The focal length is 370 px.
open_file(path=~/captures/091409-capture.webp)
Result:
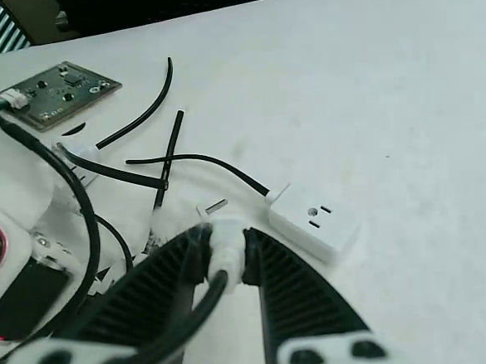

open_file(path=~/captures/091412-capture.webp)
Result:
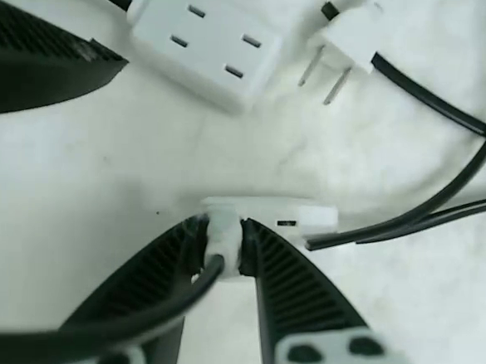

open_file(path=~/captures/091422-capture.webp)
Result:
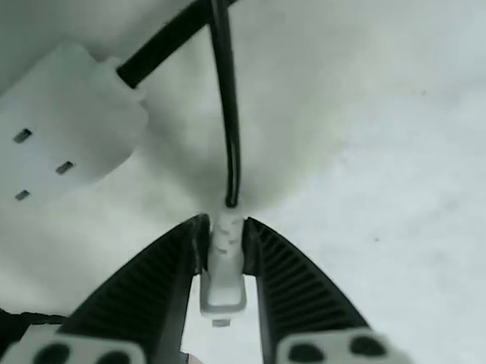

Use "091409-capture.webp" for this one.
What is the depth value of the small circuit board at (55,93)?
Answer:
~35.9 cm
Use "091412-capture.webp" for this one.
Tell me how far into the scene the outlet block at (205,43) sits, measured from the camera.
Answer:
~13.2 cm
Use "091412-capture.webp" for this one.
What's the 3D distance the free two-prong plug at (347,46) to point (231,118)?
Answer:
~5.0 cm
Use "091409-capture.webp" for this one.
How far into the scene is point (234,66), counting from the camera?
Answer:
~33.3 cm
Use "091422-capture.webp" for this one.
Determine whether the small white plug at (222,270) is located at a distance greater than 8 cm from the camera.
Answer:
Yes
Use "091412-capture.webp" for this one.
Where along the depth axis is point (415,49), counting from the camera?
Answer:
~14.4 cm
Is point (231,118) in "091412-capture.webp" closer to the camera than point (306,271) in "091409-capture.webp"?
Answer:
No
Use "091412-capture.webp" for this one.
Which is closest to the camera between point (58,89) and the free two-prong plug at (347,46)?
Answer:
Point (58,89)
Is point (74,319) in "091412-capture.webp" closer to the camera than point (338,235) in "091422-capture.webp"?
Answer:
Yes
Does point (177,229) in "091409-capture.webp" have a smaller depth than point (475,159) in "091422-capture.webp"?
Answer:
No
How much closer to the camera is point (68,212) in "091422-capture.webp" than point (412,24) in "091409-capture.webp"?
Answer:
17.0 cm
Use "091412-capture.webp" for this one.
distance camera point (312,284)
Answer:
~10.0 cm
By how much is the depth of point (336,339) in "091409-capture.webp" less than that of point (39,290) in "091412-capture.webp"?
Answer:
6.8 cm
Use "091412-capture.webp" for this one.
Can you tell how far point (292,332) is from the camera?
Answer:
~8.4 cm
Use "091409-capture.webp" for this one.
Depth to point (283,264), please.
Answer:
~11.0 cm
